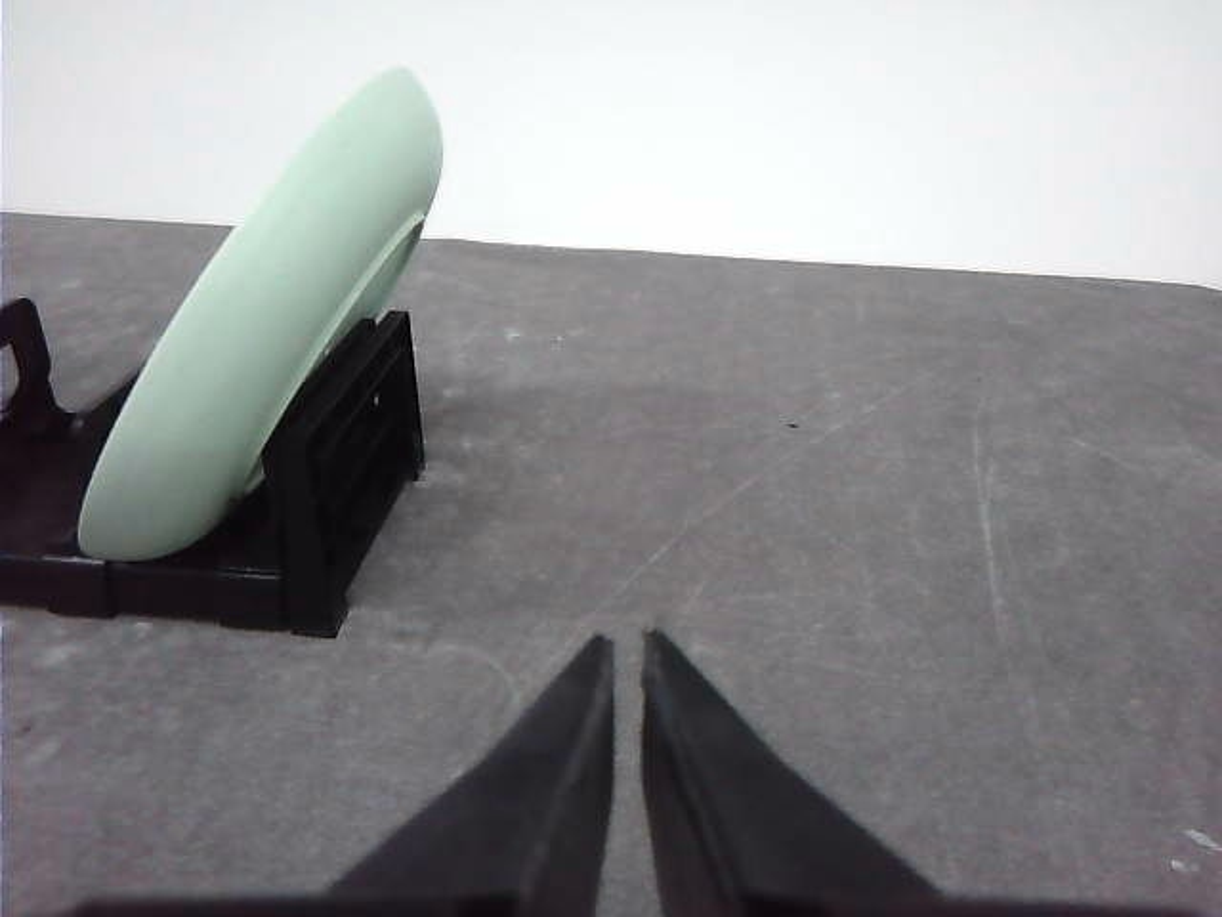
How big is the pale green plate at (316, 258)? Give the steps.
Physical size ≈ 17.5 cm
Edges: (96, 557), (429, 103)
Size in the image = √((429 − 96)² + (557 − 103)²) = 563 px
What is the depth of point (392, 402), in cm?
35.3
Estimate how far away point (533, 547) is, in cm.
35.5
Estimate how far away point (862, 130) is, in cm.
64.8
